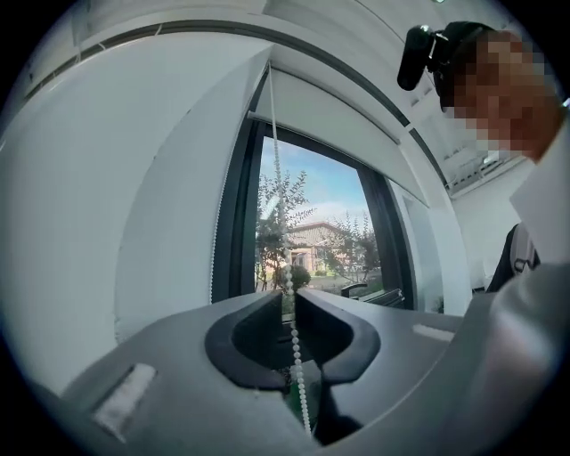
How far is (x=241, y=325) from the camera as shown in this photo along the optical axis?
0.183 ft

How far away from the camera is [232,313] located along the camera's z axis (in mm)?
64

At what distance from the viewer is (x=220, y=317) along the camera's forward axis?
0.058m

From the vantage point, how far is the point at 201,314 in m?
0.057

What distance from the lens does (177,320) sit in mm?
47

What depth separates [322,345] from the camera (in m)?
0.066

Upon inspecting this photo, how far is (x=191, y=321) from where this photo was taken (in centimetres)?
5.0
